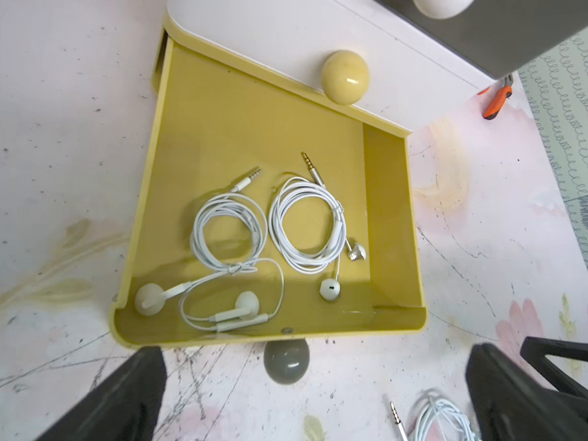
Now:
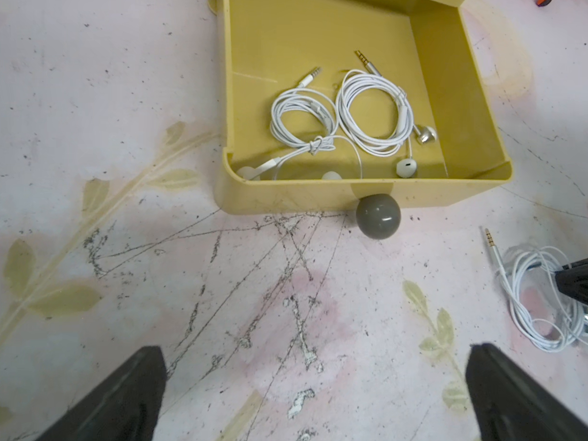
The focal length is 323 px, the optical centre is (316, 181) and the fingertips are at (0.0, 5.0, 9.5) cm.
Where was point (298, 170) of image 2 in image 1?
[211, 286]
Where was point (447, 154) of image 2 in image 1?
[374, 272]
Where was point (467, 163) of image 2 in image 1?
[390, 289]
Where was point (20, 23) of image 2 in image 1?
out of view
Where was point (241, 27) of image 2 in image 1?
[182, 115]
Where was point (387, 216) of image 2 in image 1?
[294, 361]
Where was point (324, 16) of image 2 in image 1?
[276, 112]
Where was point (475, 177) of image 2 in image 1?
[390, 322]
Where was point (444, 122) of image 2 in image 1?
[377, 239]
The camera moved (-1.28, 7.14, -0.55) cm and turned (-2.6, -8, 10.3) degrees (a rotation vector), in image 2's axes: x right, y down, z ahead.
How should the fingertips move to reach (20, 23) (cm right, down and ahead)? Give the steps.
In image 1: out of view, so can't triangulate
Depth ≈ 20.1 cm
Right of the camera ≈ -18.5 cm
Down from the camera ≈ -9.3 cm
Offset = (right, down, depth) - fingertips = (-18.5, -9.3, 20.1) - (0.0, 5.0, 9.5) = (-18.5, -14.3, 10.6) cm
Would closing now pinch that exact spot? no
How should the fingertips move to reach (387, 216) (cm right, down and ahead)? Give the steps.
In image 1: (294, 361)
Lens distortion: small
Corrected for the turn = (294, 361) rotated by (2.6, 8, -10.3) degrees = (370, 340)
Disparity in y = 340 - 216 = 124 px
Pixels from centre = 340 - 181 = 159 px
Depth = (focal length · move down - pixels from centre · move ahead) / disparity = (323 · 7.14 - 159 · (-0.55)) / 124 = (2306.22 - (-87.45)) / 124 = 2393.67 / 124 = 19.3 cm
Right of the camera = (x - centre x) · depth / focal length = (387 - 316) · 19.3 / 323 = 4.2 cm
Down from the camera = (y - centre y) · depth / focal length = (216 - 181) · 19.3 / 323 = 2.1 cm
Offset = (right, down, depth) - fingertips = (4.2, 2.1, 19.3) - (0.0, 5.0, 9.5) = (4.2, -2.9, 9.8) cm
Would closing now pinch that exact spot? no
